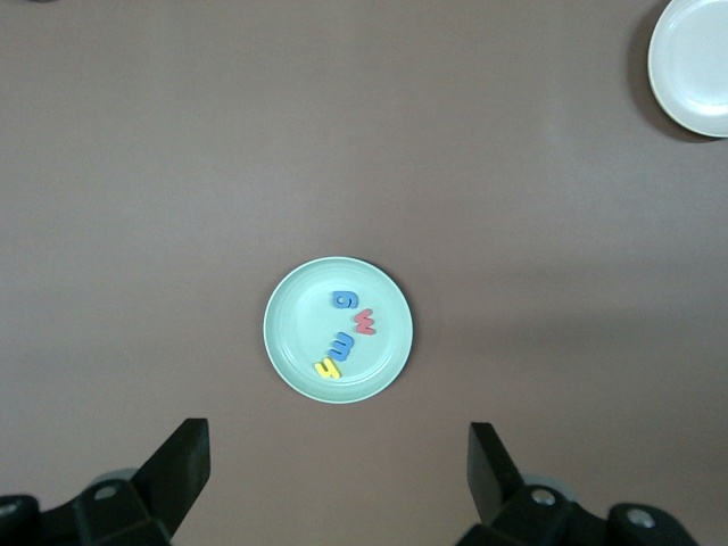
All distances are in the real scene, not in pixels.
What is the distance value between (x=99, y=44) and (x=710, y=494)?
1.04 metres

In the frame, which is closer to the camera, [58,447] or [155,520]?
[155,520]

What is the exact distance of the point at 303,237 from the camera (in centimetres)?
60.1

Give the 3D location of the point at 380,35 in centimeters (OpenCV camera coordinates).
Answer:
(1.7, -31.5, 57.0)

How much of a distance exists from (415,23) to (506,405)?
1.728 feet

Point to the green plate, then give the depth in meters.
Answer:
[302, 314], 0.607 meters

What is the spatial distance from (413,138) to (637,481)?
1.876ft

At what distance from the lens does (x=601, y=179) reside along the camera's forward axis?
1.895ft

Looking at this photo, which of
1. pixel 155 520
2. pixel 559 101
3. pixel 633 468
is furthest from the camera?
pixel 633 468

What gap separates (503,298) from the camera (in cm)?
59.9

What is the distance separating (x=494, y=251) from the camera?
0.59 meters

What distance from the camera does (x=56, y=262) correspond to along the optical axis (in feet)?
2.03

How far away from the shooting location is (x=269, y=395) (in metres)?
0.63

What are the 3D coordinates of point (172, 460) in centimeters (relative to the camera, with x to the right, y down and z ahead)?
(-5.6, 5.2, 12.6)

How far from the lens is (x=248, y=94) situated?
1.917 feet

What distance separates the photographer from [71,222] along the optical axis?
0.61m

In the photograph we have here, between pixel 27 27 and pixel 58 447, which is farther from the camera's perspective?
pixel 58 447

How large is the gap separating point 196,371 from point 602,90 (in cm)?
66.8
